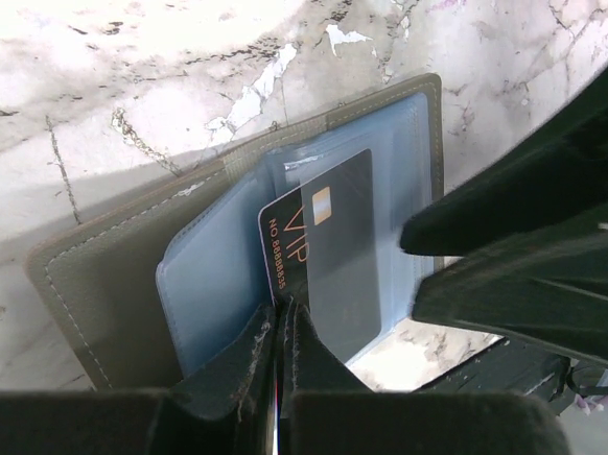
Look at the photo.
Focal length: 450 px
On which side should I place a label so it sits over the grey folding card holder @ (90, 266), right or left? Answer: Left
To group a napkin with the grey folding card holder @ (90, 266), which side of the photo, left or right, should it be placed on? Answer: Left
